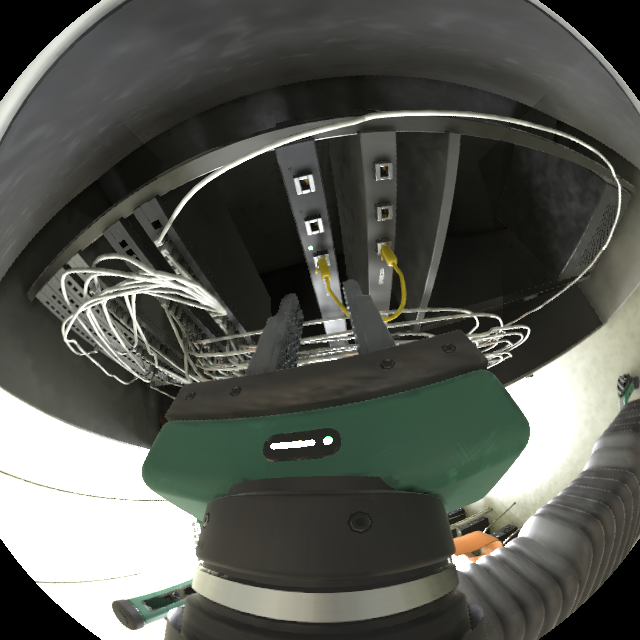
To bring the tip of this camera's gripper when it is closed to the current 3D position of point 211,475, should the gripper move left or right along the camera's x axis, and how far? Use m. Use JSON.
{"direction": "left", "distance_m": 0.028}

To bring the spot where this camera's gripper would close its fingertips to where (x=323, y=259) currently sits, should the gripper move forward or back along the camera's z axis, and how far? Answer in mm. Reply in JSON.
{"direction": "forward", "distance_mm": 135}

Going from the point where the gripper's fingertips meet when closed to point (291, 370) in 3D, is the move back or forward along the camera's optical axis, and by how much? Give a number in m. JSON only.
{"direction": "back", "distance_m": 0.108}

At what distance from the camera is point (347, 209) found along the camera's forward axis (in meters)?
0.406

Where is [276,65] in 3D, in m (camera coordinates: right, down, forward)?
(-0.052, -0.303, 0.154)

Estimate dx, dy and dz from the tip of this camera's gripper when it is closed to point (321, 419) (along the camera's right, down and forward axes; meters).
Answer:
(-0.001, 0.040, -0.131)

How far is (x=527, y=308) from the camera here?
64.8 cm

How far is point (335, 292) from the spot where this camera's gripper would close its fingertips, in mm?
223

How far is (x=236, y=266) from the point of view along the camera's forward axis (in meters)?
0.473

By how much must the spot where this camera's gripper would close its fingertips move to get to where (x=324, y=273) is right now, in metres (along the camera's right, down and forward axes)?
(0.004, -0.046, 0.120)

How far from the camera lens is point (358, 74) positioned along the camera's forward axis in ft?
1.211

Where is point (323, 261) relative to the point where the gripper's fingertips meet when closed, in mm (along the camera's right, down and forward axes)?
(3, -66, 133)

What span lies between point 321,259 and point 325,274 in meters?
0.030

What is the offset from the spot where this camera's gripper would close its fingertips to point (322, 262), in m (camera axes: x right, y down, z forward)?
(0.002, -0.065, 0.132)

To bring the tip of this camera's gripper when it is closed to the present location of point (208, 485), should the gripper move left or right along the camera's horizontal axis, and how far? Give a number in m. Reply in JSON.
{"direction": "left", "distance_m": 0.029}

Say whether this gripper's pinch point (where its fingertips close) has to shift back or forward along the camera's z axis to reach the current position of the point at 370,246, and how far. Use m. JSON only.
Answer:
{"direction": "forward", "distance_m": 0.148}

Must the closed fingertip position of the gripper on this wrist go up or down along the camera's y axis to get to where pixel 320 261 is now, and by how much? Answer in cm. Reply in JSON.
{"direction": "up", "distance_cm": 6.6}

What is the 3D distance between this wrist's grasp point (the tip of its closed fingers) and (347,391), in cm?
12.8
